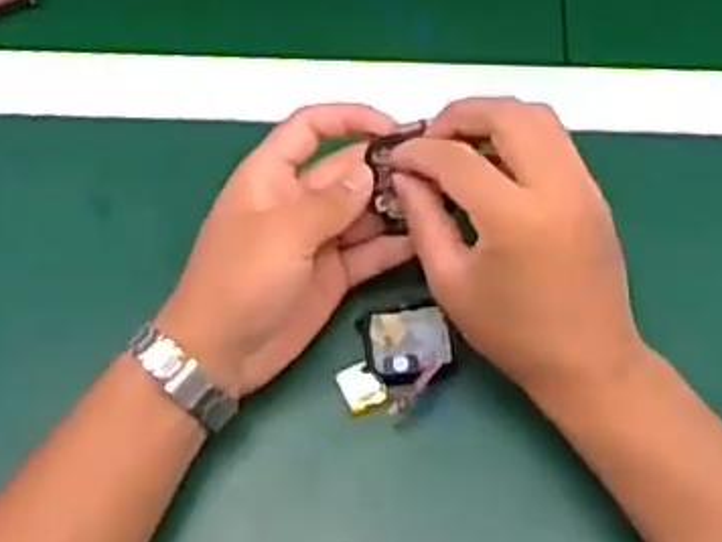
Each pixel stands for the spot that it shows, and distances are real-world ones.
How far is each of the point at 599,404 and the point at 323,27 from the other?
0.292 metres

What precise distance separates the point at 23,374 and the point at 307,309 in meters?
0.166

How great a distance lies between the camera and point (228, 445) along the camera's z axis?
515mm

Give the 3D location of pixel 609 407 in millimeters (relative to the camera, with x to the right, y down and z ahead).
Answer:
(99, 53, 452)

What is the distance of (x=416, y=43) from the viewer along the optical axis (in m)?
0.630

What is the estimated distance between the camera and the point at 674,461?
1.452 feet

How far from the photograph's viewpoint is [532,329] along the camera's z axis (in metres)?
0.451

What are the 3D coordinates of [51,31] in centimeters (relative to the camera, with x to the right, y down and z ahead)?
(-17.4, -13.6, 63.1)

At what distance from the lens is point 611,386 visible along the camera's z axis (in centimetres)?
45.3

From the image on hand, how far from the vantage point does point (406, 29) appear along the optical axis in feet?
2.072

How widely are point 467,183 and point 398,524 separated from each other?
0.509 ft

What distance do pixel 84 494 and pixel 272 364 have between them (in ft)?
0.318

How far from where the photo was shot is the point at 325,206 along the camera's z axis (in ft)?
1.616

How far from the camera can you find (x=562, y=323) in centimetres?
44.7

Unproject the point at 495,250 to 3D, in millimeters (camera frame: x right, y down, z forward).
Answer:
(54, -9, 447)

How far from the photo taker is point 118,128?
60.7cm

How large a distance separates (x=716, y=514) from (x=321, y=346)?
0.191 m

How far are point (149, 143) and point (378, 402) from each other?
0.198 m
